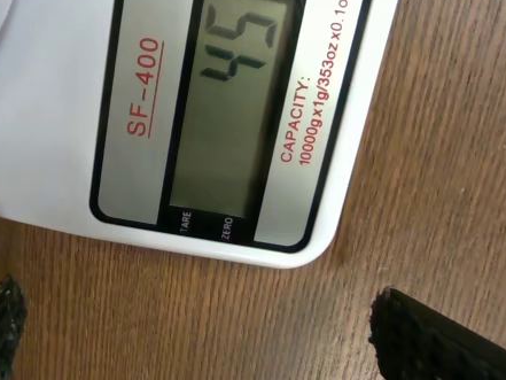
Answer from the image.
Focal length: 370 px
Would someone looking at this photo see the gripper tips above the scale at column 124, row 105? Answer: No.
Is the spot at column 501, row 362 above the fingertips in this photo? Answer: No.
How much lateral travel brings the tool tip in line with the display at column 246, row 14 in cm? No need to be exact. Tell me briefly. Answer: Close to 1 cm right.
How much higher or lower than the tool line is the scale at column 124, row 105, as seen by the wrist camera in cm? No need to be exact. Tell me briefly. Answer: 5 cm up relative to the gripper axis.
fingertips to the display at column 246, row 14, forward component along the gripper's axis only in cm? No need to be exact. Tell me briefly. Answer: Estimated 2 cm.
